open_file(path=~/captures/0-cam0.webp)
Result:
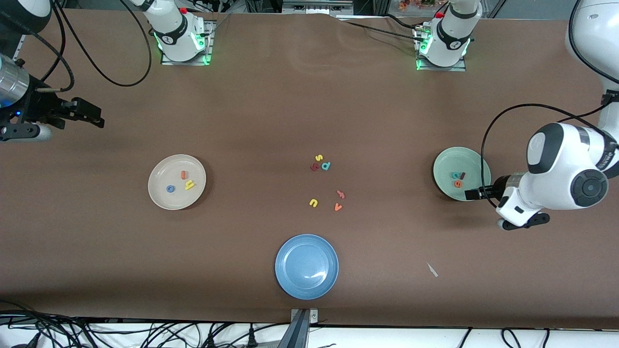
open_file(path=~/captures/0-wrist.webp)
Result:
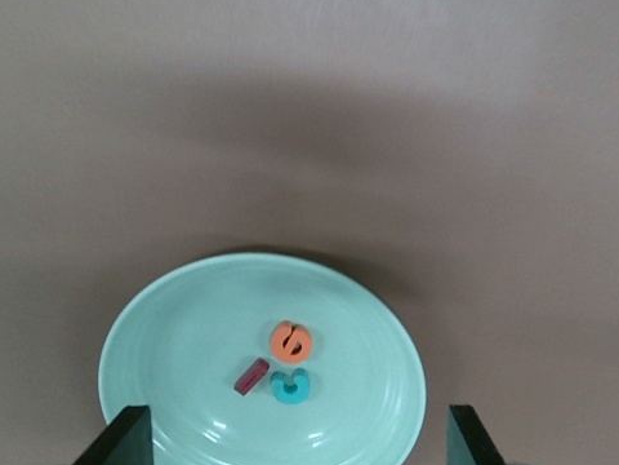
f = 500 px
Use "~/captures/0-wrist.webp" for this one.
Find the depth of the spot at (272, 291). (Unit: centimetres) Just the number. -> 30.1
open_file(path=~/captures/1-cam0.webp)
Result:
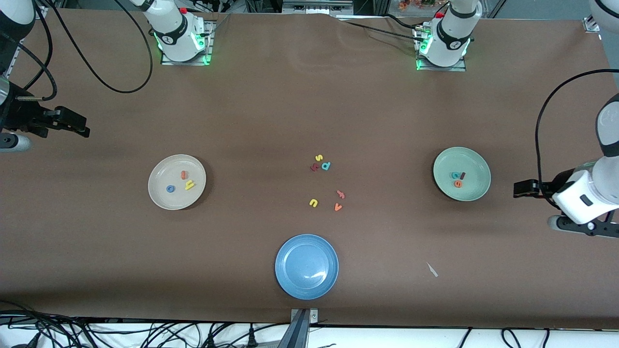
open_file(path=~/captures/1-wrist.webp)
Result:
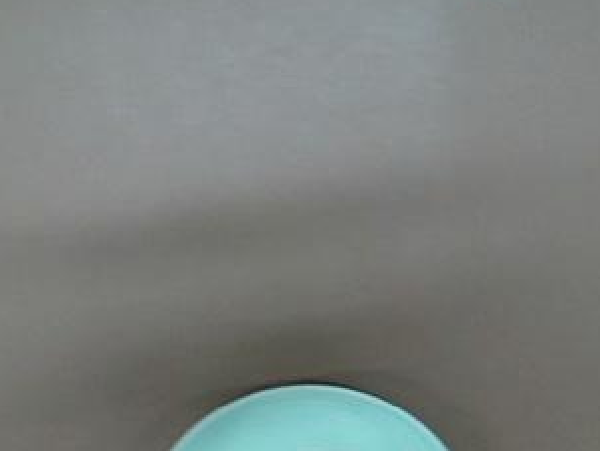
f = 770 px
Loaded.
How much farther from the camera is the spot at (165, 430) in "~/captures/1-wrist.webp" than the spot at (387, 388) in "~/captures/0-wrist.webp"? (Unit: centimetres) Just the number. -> 14.3
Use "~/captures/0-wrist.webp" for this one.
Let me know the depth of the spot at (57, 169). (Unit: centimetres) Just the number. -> 28.5
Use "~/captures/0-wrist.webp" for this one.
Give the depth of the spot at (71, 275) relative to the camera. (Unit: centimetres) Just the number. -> 30.8
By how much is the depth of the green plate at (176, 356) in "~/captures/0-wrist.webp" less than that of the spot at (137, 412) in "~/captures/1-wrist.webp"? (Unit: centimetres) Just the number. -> 13.9
